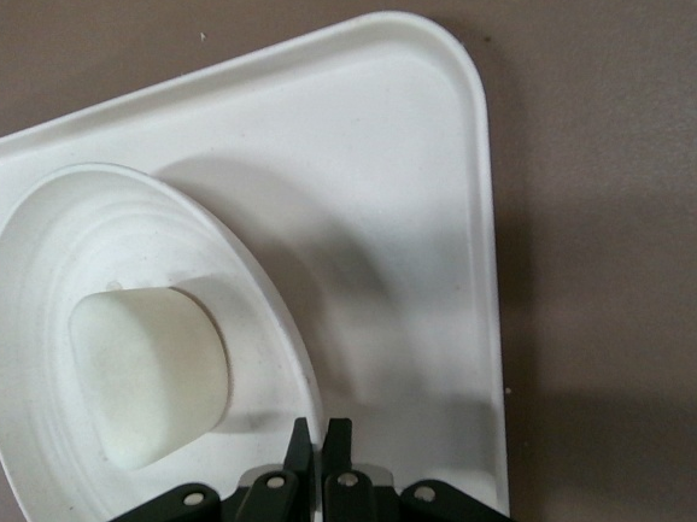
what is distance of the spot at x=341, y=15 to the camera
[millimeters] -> 152
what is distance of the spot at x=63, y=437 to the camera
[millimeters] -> 229
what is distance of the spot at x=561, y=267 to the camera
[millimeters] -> 129
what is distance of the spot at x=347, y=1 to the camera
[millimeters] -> 151
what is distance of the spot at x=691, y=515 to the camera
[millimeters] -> 119
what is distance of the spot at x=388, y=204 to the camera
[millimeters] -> 147
